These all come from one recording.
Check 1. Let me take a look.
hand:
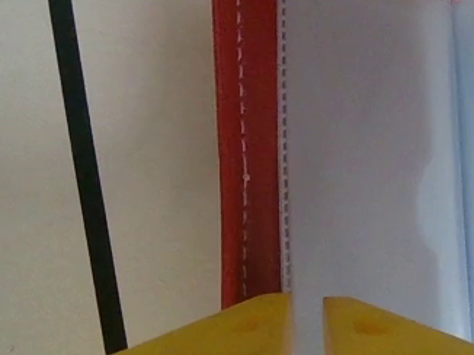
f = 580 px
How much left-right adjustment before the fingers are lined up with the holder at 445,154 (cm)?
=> Right 3.4 cm.
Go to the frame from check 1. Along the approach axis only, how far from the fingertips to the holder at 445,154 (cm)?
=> 5.1 cm.
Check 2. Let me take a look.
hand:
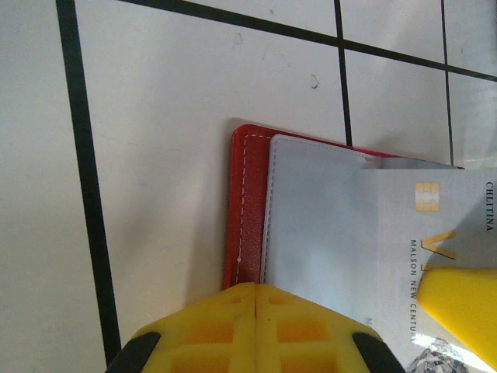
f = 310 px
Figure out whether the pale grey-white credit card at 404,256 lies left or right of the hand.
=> Right.
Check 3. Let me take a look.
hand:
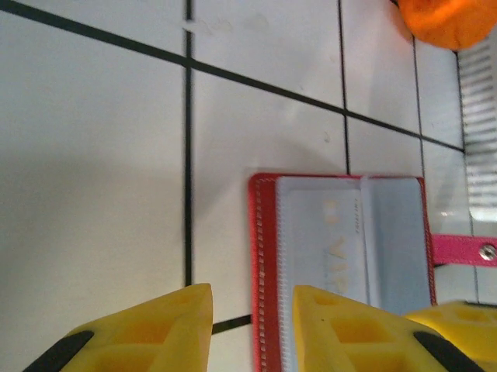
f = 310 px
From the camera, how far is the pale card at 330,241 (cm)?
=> 15.3 cm.
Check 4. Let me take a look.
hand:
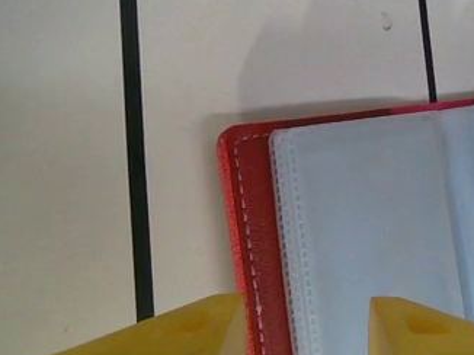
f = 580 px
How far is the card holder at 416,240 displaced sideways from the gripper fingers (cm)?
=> Right 3.1 cm.
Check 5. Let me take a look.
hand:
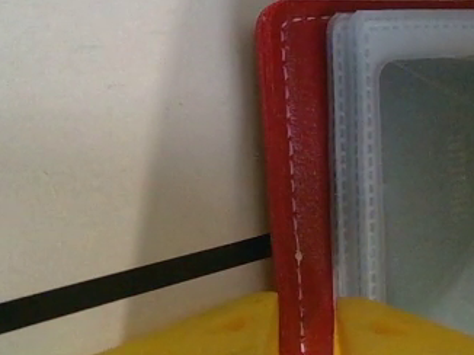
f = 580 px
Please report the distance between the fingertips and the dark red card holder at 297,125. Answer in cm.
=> 3.2 cm.
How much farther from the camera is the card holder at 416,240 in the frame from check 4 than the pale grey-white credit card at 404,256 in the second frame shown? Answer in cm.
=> 4.0 cm.
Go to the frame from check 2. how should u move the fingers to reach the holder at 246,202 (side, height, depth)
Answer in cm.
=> Left 0.1 cm; up 2.7 cm; forward 1.3 cm.
